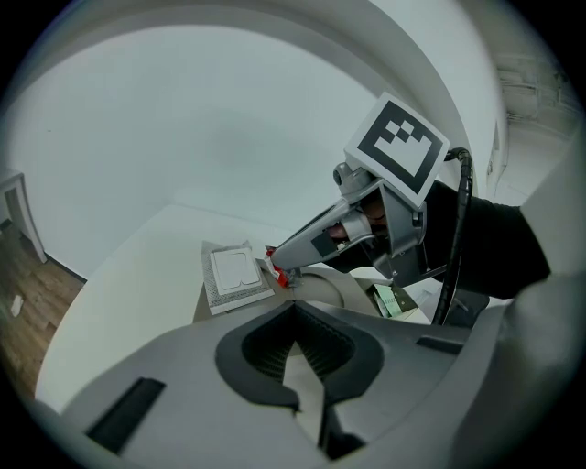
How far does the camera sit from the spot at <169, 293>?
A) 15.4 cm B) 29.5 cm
A)
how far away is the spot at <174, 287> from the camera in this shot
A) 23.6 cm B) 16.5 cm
B)
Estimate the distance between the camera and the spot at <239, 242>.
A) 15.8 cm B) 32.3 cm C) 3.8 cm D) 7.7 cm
B)
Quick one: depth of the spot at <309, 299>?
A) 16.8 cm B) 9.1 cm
A)
